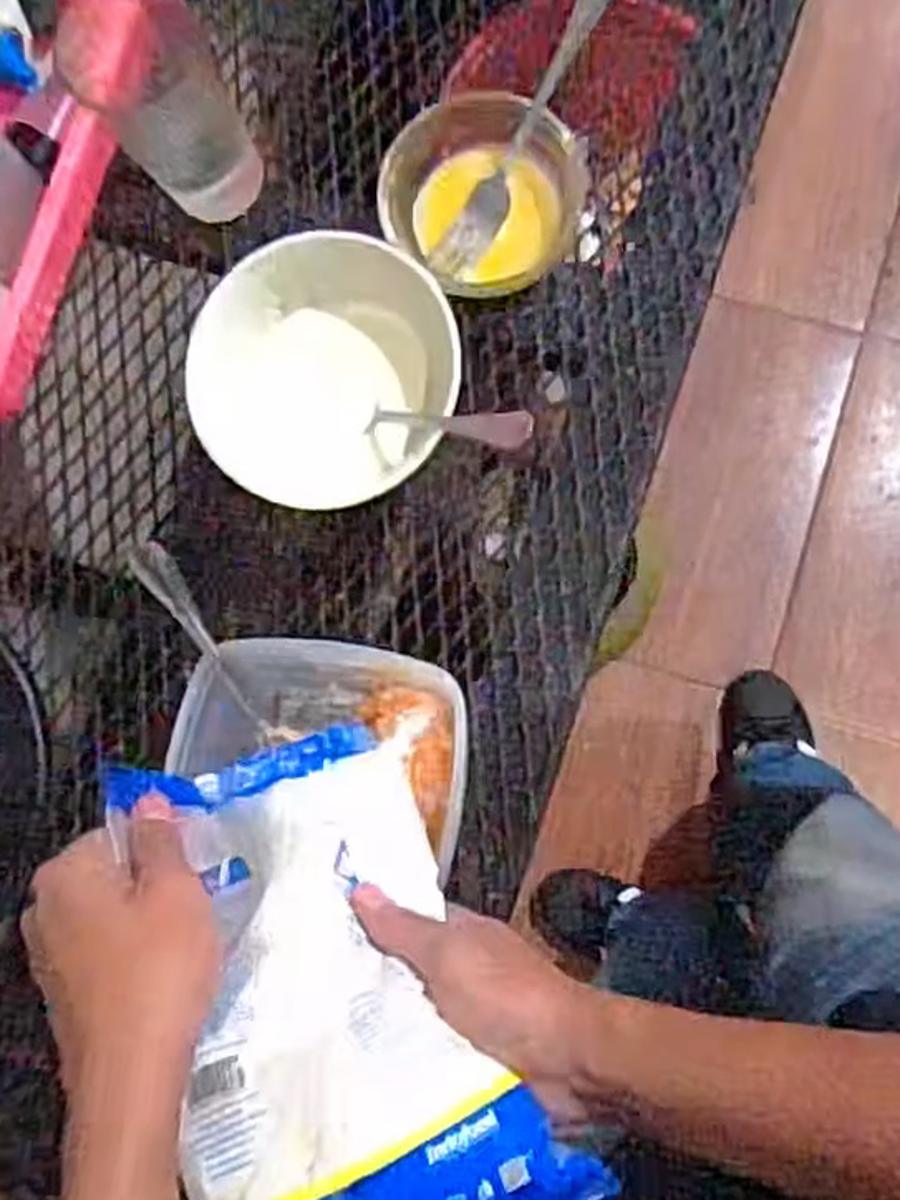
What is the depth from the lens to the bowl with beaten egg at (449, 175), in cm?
64.5
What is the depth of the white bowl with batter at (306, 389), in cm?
63.3
